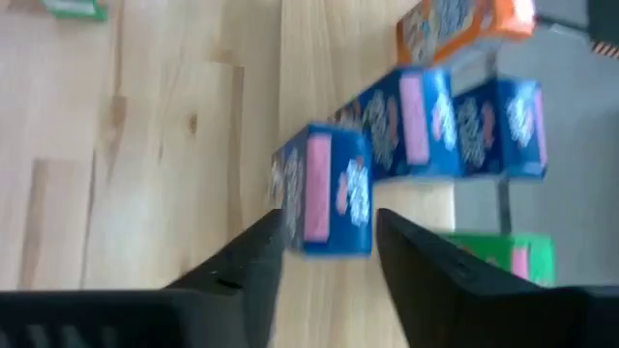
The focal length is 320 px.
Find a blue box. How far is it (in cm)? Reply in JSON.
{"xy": [324, 188], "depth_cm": 16.8}
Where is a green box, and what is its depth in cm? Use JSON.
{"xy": [503, 256], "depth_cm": 21.4}
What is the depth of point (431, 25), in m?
0.298
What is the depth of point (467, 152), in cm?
24.8
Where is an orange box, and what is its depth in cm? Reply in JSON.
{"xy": [464, 23], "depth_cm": 26.2}
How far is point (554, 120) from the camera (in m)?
1.673
